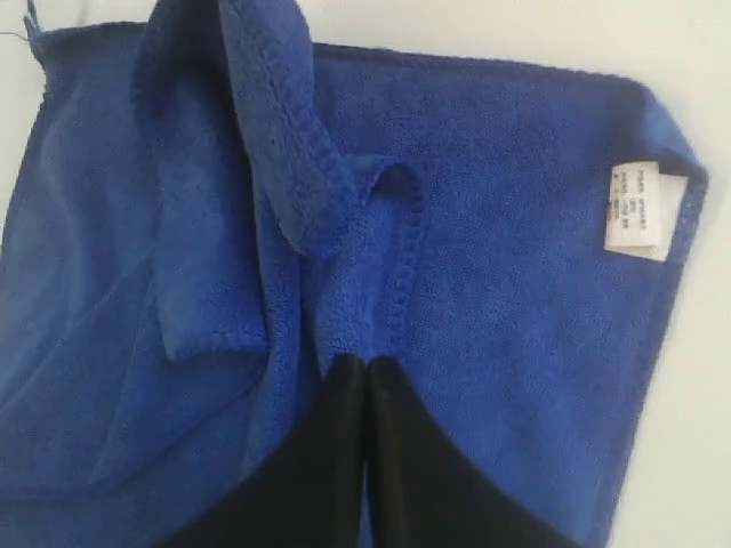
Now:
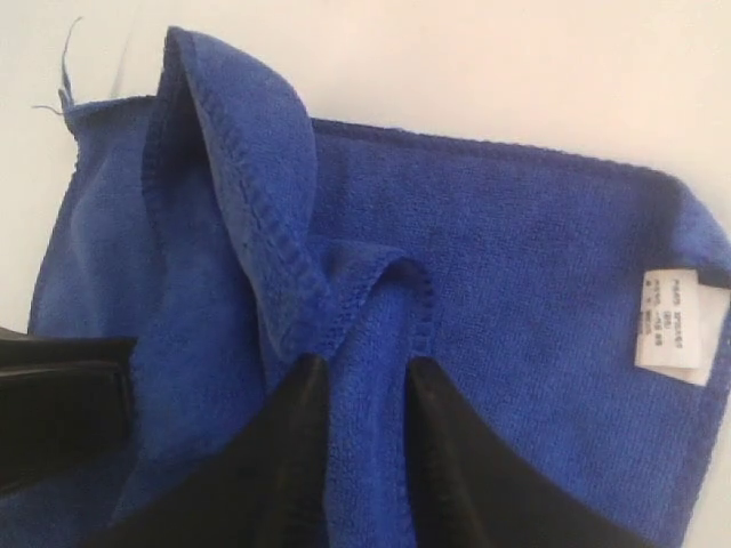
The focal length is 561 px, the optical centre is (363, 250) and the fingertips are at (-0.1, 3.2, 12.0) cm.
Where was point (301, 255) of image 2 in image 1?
[331, 152]
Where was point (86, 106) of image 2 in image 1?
[54, 33]
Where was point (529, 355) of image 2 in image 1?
[510, 248]
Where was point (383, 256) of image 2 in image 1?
[379, 162]
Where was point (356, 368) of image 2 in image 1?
[353, 268]
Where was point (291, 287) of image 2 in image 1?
[319, 181]
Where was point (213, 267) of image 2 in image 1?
[204, 181]
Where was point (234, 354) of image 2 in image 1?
[230, 259]
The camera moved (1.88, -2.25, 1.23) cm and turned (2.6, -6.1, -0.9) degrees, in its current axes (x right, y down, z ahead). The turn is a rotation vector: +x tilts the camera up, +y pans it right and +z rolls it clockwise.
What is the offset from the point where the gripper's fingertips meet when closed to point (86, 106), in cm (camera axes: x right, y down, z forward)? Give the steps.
Match in image 1: (54, 33)
Lens distortion: small
Without the rotation = (54, 33) rotated by (-2.6, 6.1, 0.9) degrees = (135, 68)
Parallax in x = 135 - 86 = 49 px
Pixels from centre = 135 - 363 = -228 px
Depth = (focal length · move right - pixels from centre · move ahead) / parallax = (561 · 1.88 - (-228) · 1.23) / 49 = (1054.68 - (-280.44)) / 49 = 1335.12 / 49 = 27.2 cm
Right of the camera ≈ -13.2 cm
Down from the camera ≈ -6.9 cm
Offset = (right, down, depth) - fingertips = (-13.2, -6.9, 27.2) - (-0.1, 3.2, 12.0) = (-13.1, -10.1, 15.2) cm
Between the fingers? no
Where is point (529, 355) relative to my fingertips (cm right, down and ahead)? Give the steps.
Match in image 1: (510, 248)
Lens distortion: small
Without the rotation = (510, 248) rotated by (-2.6, 6.1, 0.9) degrees = (576, 277)
Parallax in y = 277 - 355 = -78 px
Pixels from centre = 277 - 250 = 27 px
Depth = (focal length · move down - pixels from centre · move ahead) / parallax = (561 · (-2.25) - 27 · 1.23) / (-78) = (-1262.25 - 33.21) / (-78) = -1295.46 / (-78) = 16.6 cm
Right of the camera = (x - centre x) · depth / focal length = (529 - 363) · 16.6 / 561 = 4.9 cm
Down from the camera = (y - centre y) · depth / focal length = (355 - 250) · 16.6 / 561 = 3.1 cm
Offset = (right, down, depth) - fingertips = (4.9, 3.1, 16.6) - (-0.1, 3.2, 12.0) = (5.0, -0.1, 4.6) cm
Between the fingers? no
